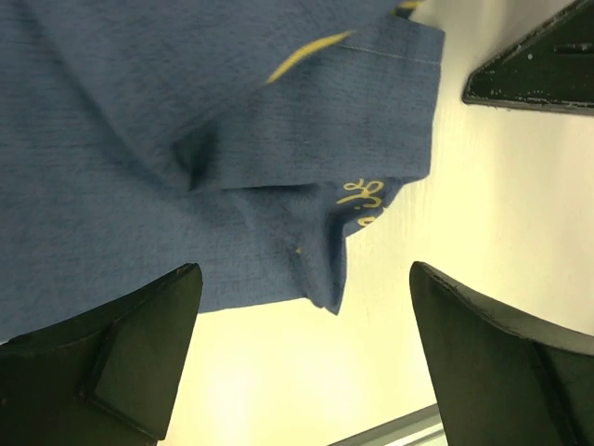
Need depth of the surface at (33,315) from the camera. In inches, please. I'd estimate 7.7 inches.
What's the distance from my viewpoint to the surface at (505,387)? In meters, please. Roughly 0.077 meters.
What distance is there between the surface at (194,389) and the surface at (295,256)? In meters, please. Roughly 0.119 meters.
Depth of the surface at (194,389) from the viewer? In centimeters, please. I'd estimate 25.2 centimeters.
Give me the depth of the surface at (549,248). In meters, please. Roughly 0.333 meters from the viewpoint.
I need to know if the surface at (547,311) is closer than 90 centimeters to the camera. yes
